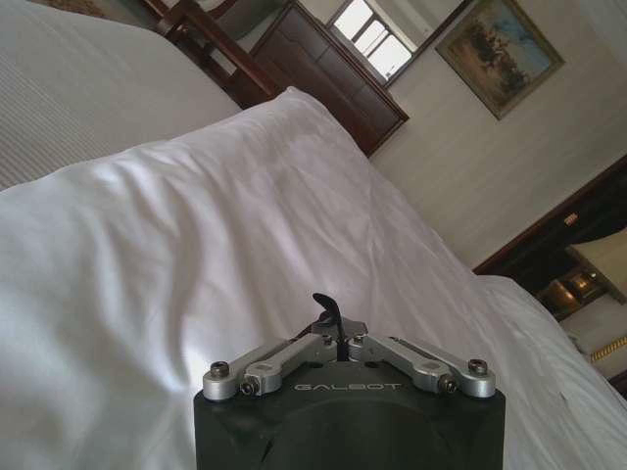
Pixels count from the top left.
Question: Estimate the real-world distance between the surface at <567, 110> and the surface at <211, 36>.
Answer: approximately 9.8 ft

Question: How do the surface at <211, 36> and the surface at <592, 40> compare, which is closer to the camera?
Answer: the surface at <211, 36>

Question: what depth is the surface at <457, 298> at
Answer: approximately 2.9 ft

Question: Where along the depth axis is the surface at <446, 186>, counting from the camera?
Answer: approximately 11.3 ft

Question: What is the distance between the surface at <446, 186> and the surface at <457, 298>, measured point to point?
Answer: approximately 9.0 ft

